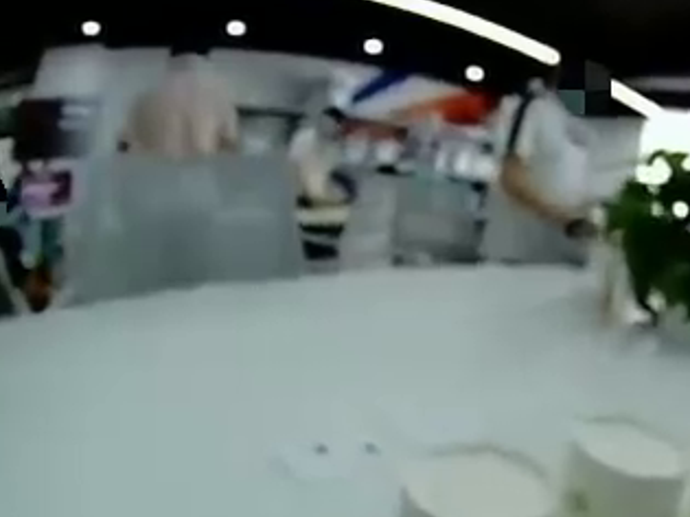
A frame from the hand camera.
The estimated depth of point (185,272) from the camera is 82 cm.
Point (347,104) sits 497 cm from the camera.
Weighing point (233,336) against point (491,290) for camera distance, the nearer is point (233,336).
